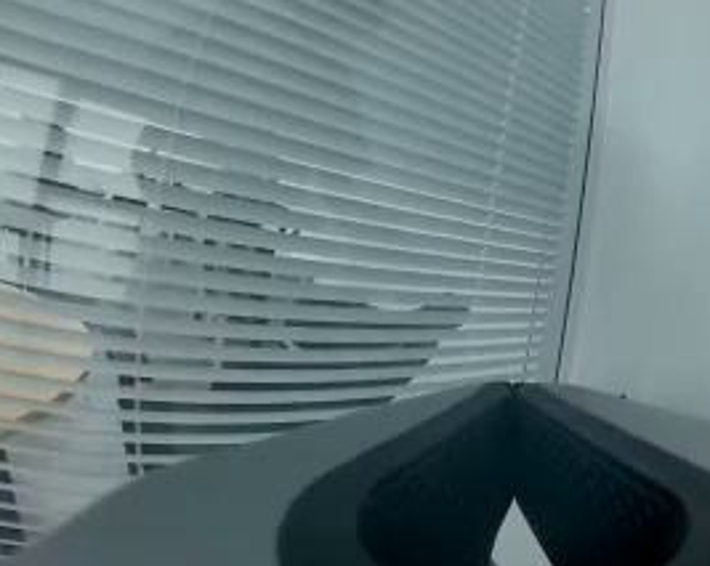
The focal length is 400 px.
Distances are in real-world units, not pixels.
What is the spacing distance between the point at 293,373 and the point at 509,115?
0.45 meters

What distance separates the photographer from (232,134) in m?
0.41

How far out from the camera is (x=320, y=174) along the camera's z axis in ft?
1.47

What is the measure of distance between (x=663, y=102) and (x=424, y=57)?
45.3 centimetres

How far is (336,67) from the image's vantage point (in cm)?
42.4

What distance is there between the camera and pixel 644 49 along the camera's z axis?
1.700 feet

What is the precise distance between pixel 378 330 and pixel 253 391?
0.512 ft

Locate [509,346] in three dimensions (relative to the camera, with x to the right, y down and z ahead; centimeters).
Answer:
(23.1, 10.7, 60.6)

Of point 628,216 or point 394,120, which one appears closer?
point 394,120

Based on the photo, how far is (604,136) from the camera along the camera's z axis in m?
0.60

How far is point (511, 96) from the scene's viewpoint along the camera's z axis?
51.6 centimetres

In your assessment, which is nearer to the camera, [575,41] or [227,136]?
[227,136]

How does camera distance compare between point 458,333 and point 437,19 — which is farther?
point 458,333

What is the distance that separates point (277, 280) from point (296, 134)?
15.4cm

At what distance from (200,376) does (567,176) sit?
0.59 meters

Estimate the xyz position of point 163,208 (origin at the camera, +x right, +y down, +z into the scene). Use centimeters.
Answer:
(-18.5, -6.3, 40.0)

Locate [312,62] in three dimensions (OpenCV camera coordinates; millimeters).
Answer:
(-60, -232, 413)

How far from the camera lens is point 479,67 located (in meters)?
0.49

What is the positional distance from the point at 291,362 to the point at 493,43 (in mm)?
494

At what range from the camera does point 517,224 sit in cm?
56.5

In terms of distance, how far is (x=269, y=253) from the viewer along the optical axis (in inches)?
17.58
